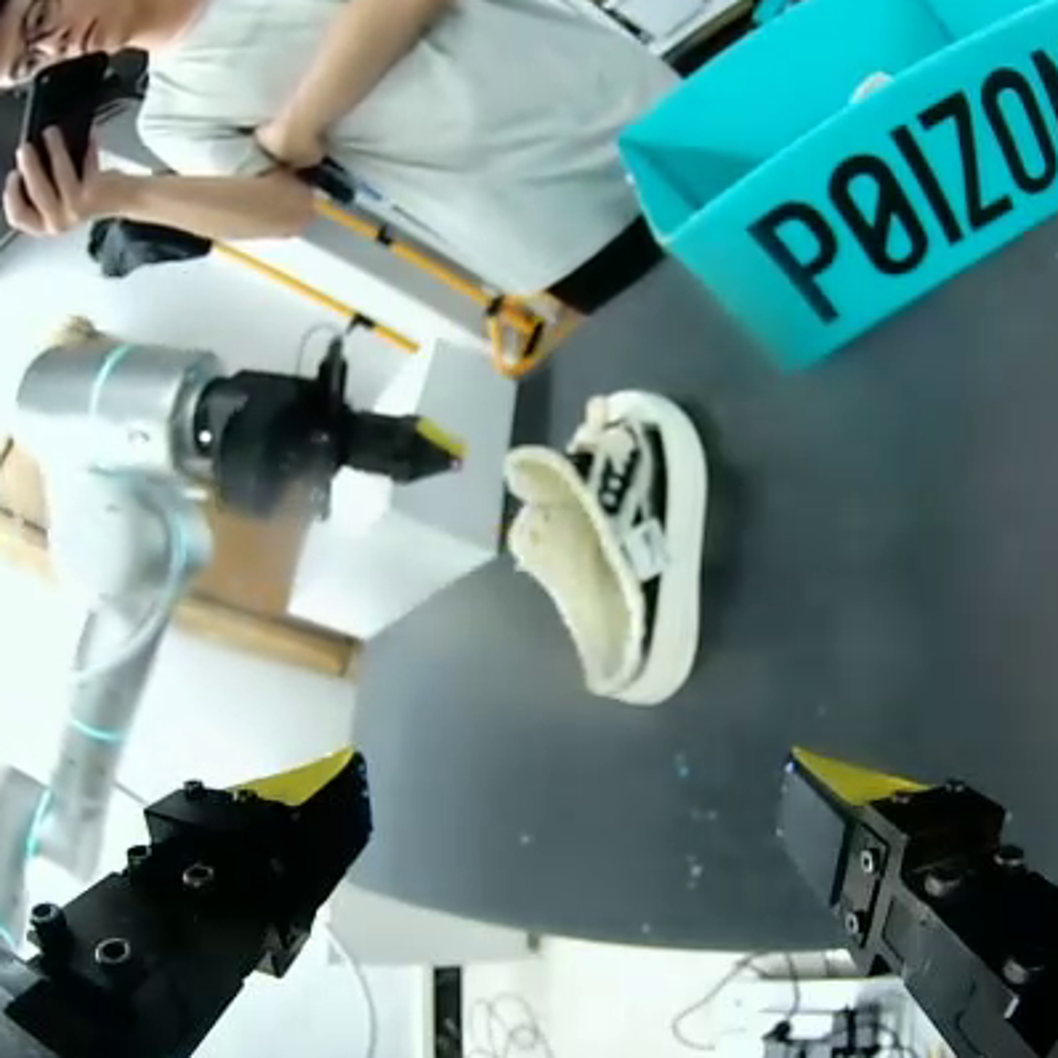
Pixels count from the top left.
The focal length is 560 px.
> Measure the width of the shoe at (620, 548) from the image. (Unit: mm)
Just about 144 millimetres.
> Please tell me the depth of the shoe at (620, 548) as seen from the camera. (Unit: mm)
Estimated at 366 millimetres.
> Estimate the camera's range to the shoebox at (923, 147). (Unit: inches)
Depth: 8.7 inches.
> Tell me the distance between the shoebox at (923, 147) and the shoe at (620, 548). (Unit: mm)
Best guess: 338 millimetres.
